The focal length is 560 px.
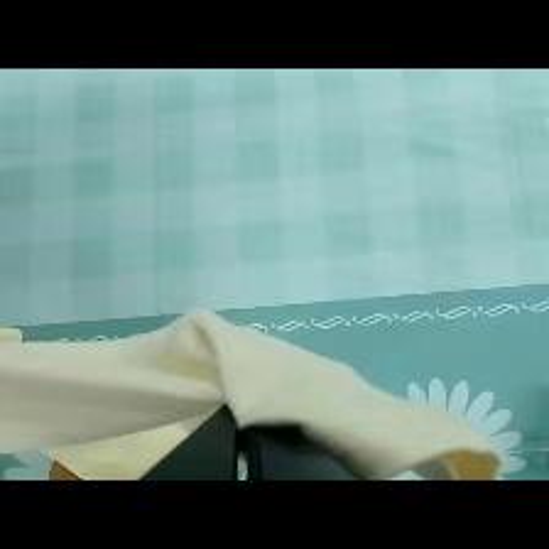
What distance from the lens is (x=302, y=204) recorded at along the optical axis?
54.2cm

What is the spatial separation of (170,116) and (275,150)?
11.8 centimetres

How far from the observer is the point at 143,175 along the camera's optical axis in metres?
0.568

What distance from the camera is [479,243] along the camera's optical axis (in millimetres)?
511

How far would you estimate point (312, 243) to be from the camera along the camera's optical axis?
1.748ft

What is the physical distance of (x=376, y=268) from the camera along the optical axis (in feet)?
1.709

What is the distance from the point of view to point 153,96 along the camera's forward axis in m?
0.583

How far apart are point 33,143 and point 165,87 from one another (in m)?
0.150

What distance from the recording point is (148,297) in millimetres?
538

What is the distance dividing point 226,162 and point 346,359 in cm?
22.7

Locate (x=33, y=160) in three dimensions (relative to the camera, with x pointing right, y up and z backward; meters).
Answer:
(-0.212, 0.150, -0.582)

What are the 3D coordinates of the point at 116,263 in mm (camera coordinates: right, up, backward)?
(-119, 41, -549)

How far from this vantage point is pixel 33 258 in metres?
0.559

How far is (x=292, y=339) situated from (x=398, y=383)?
10.0cm

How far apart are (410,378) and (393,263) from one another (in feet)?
0.350

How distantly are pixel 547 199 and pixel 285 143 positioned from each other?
0.247m

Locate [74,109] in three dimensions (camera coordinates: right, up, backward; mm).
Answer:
(-172, 206, -591)

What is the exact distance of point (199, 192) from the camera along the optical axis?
1.829 ft
